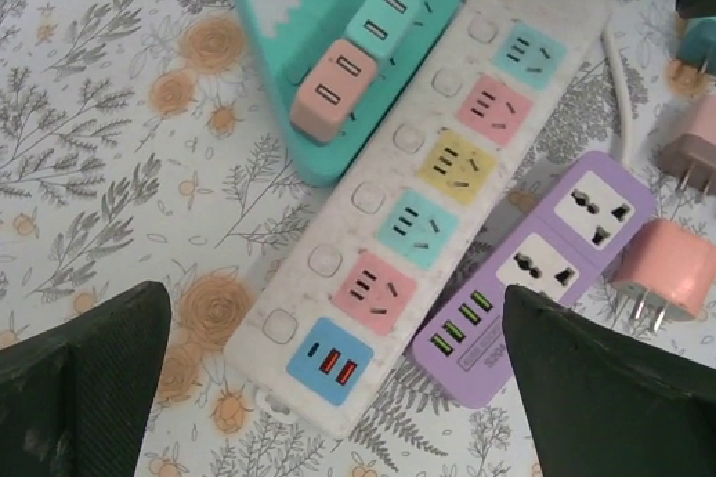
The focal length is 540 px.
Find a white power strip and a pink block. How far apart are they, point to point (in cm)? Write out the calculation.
White power strip: pixel (321, 342), depth ~ 28.0 cm
Pink block: pixel (329, 93), depth ~ 26.1 cm
Difference in the image plane ~ 12.4 cm
Depth difference = 28.0 - 26.1 = 1.9 cm
Straight-line distance = sqrt(difference in the image plane**2 + depth difference**2) = sqrt(12.4**2 + 1.9**2) = 12.5 cm
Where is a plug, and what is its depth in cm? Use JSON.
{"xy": [711, 150], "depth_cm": 30.8}
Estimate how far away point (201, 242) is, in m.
0.323
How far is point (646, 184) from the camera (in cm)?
33.1
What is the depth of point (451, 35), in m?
0.320
